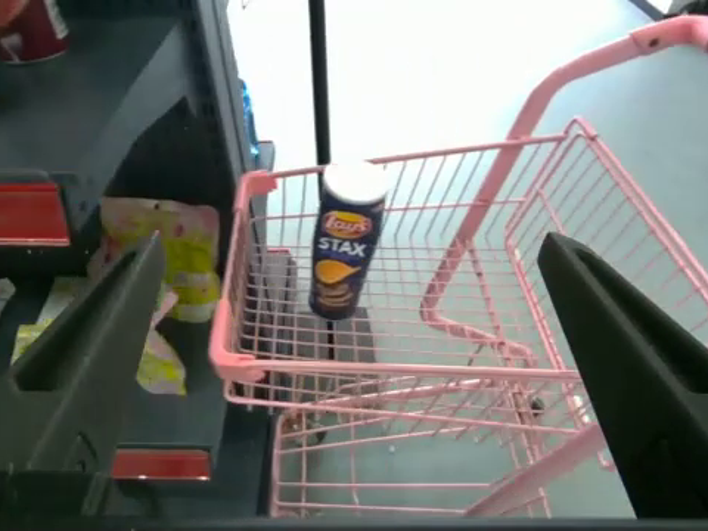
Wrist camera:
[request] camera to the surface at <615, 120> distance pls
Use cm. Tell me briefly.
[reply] Somewhere near 213.1 centimetres.
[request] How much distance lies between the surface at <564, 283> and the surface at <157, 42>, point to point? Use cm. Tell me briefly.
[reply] Straight line: 46.6 centimetres.
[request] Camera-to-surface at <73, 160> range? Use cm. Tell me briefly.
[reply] About 30.2 centimetres from the camera.
